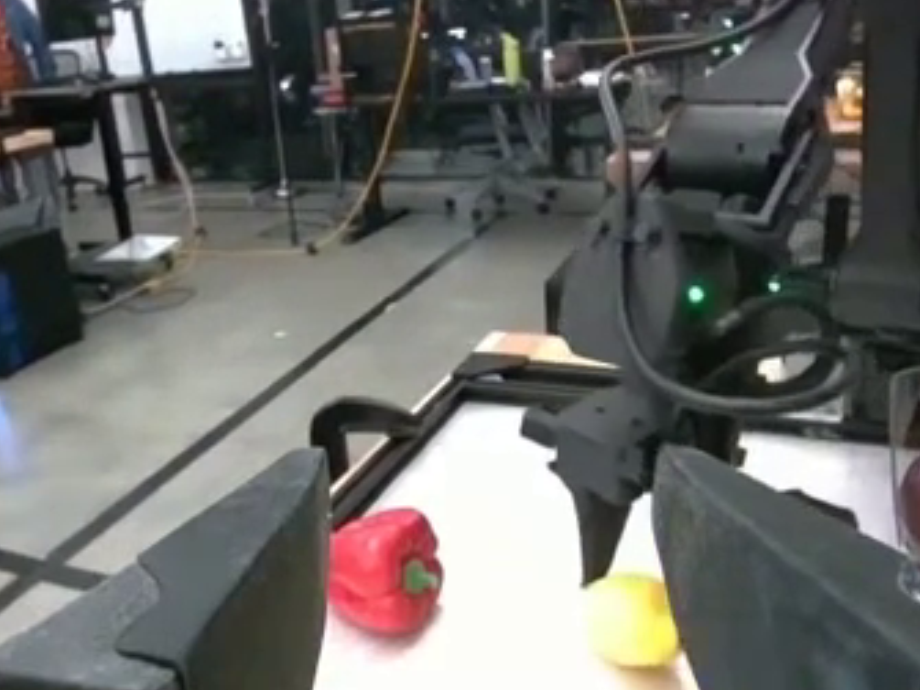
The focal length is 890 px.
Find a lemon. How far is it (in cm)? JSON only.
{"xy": [633, 619], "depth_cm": 49.0}
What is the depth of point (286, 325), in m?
3.522
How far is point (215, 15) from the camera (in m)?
4.084
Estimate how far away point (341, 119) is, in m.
4.521
